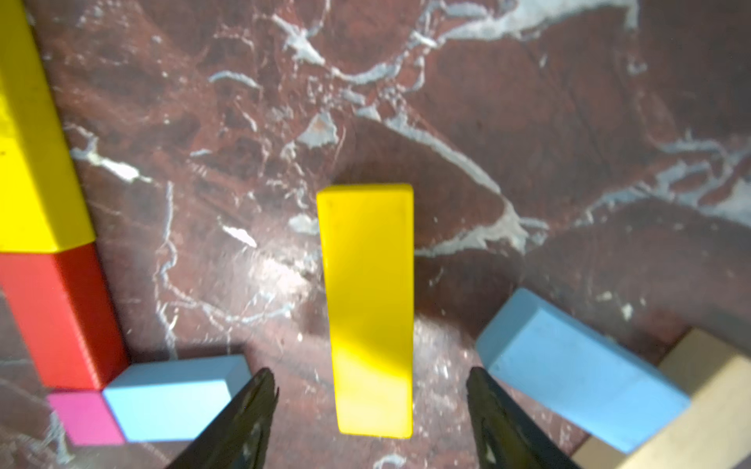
Along the tool axis, the magenta cube sits beyond the tool tip by 7 mm.
The distance separating the light-blue block at x=538, y=349 from the fingertips is 57 mm.
The TCP must translate sideways to align with the magenta cube, by 130 mm to the left.
